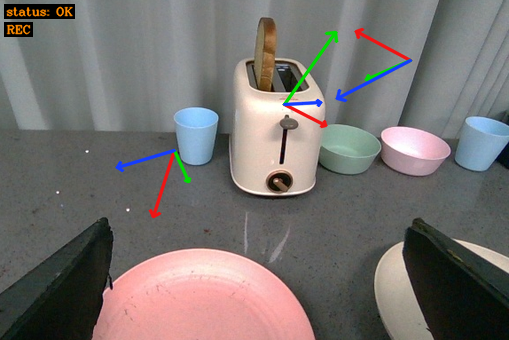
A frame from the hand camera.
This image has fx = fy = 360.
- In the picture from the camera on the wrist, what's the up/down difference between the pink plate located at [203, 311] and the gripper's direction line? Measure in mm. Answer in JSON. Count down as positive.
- {"down_mm": 263}
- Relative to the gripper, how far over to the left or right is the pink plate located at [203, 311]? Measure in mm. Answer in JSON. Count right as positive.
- {"right_mm": -31}
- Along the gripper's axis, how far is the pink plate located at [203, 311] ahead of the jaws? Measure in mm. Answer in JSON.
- {"answer_mm": 167}
